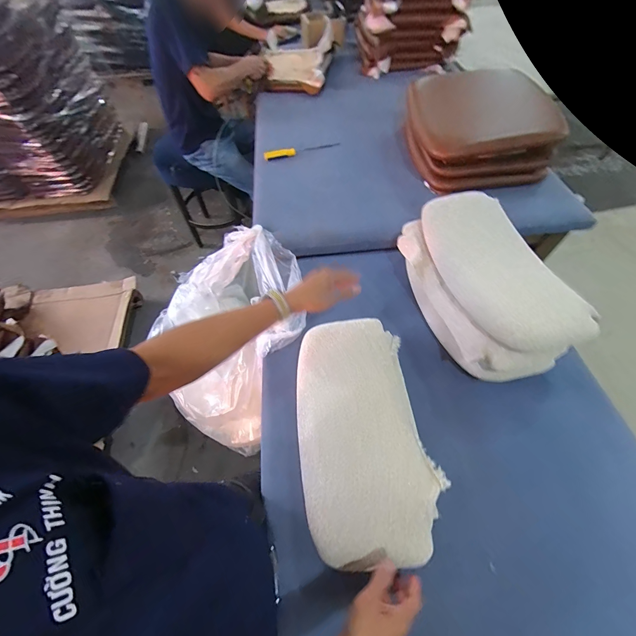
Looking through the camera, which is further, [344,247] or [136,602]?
[344,247]

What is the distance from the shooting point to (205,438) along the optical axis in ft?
4.441

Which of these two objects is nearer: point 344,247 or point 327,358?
point 327,358

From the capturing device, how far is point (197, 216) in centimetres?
221.3

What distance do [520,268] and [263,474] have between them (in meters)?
0.687

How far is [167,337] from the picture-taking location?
39.0cm

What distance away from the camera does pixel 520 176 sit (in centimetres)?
96.3

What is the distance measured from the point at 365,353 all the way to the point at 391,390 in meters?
0.094

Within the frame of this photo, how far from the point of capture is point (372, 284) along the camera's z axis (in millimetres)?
845

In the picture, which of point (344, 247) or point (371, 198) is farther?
point (371, 198)

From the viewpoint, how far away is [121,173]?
230.5 centimetres

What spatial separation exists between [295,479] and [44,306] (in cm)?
198.1

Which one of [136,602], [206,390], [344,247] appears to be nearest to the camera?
[136,602]

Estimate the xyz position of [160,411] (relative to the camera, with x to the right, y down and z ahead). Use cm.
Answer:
(-82.6, 49.3, 156.6)

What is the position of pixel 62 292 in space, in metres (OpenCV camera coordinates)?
(-1.503, -0.148, 1.754)

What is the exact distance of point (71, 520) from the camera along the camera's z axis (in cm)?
20.0

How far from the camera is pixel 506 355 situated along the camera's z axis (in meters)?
0.574

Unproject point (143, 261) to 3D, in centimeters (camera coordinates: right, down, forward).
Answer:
(-121.3, -39.2, 206.0)

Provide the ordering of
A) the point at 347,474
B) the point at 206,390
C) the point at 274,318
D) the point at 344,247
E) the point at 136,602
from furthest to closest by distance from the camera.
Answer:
the point at 206,390 > the point at 344,247 > the point at 347,474 > the point at 274,318 > the point at 136,602

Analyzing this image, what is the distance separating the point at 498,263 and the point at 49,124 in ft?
9.053

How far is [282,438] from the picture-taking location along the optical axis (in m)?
0.625

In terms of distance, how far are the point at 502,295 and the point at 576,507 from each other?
1.533ft

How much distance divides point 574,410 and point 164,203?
2838 millimetres
